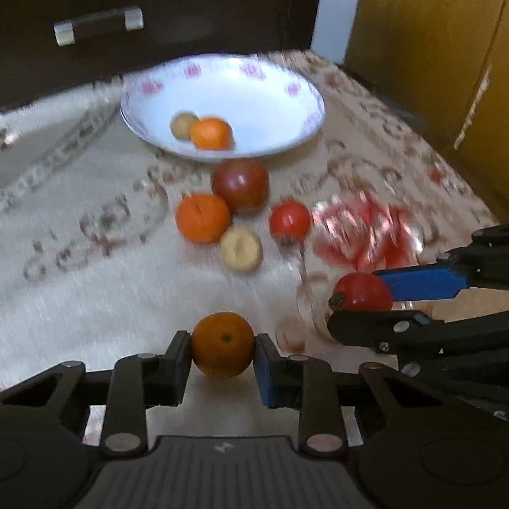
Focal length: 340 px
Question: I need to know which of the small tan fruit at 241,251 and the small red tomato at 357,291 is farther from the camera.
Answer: small tan fruit

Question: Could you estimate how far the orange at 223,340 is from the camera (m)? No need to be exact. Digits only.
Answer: 0.14

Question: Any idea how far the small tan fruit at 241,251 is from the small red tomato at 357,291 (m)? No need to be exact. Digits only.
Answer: 0.08

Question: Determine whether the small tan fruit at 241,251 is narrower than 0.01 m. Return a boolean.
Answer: false

